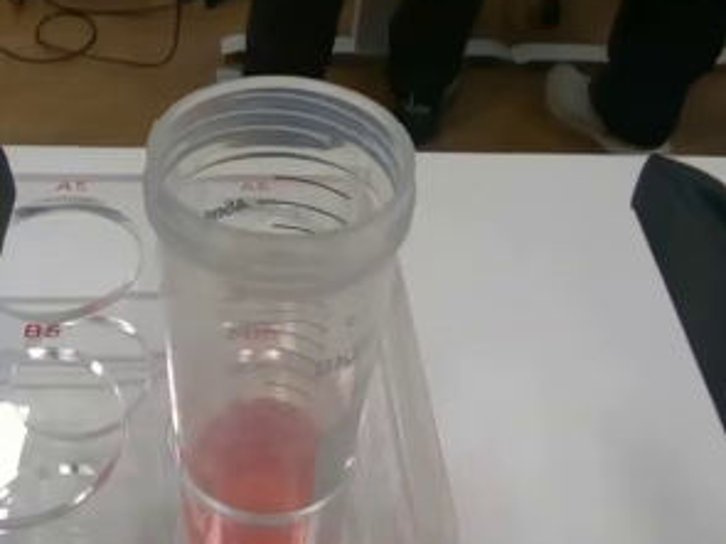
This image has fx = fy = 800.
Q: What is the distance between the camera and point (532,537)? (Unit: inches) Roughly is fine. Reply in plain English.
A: Point (532,537) appears at a camera distance of 7 in.
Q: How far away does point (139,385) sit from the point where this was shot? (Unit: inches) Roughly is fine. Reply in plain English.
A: In this image, the depth of point (139,385) is roughly 7 in.
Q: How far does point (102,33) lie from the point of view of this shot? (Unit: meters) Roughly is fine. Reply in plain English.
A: From where the picture was taken, point (102,33) is about 1.57 m away.
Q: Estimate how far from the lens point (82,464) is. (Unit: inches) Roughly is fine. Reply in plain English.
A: The camera sees point (82,464) at a depth of 7 in.
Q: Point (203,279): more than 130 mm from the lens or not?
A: no
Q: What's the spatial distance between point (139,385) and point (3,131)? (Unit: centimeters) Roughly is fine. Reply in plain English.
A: Straight-line distance, point (139,385) to point (3,131): 130 cm.
